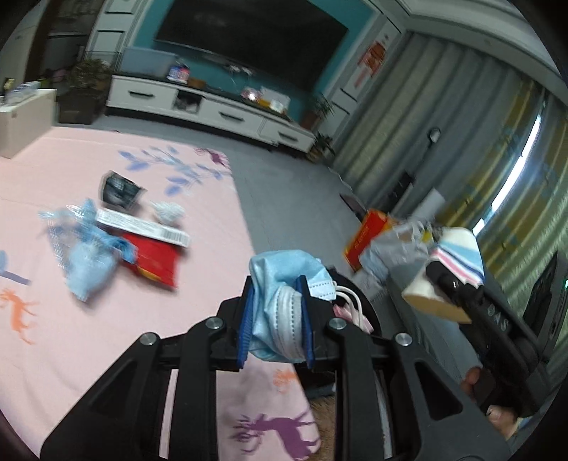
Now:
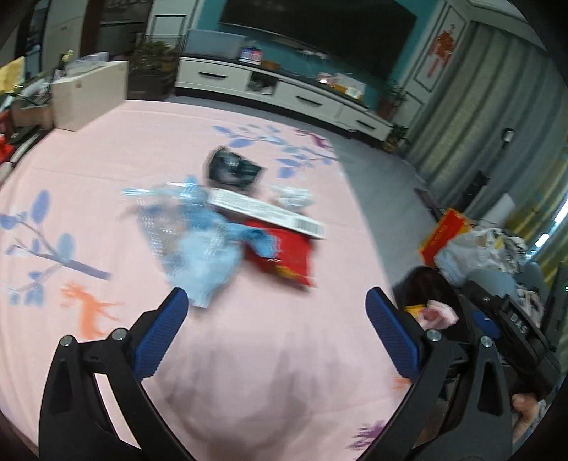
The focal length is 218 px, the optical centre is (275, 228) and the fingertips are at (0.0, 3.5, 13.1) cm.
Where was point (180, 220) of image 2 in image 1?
[73, 236]
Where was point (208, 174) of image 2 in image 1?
[102, 196]
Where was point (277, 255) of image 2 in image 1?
[137, 260]
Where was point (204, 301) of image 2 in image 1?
[83, 296]
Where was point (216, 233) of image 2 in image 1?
[93, 244]
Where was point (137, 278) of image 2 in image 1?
[47, 283]
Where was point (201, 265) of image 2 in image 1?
[81, 268]
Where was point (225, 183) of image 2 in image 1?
[113, 203]
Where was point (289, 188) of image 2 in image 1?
[164, 204]
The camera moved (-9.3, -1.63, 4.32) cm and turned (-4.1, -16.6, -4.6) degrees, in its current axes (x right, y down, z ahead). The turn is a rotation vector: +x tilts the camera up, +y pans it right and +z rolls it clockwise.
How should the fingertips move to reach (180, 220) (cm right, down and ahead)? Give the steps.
Same point in image 1: (73, 236)
Lens distortion: too large to triangulate
Depth ≈ 19.6 cm
Right of the camera ≈ -9.2 cm
Down from the camera ≈ -0.8 cm
From the fingertips = (right, down, depth) − fingertips = (-9.2, -0.8, 19.6) − (0.0, 3.5, 13.1) = (-9.2, -4.3, 6.5) cm
Would the fingertips close on that exact spot? no
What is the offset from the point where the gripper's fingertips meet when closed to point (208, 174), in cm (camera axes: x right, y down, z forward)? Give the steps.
Same point in image 1: (102, 196)
Lens distortion: too large to triangulate
Depth ≈ 28.4 cm
Right of the camera ≈ -9.3 cm
Down from the camera ≈ -7.5 cm
From the fingertips = (right, down, depth) − fingertips = (-9.3, -7.5, 28.4) − (0.0, 3.5, 13.1) = (-9.3, -11.0, 15.3) cm
Would the fingertips close on that exact spot? no
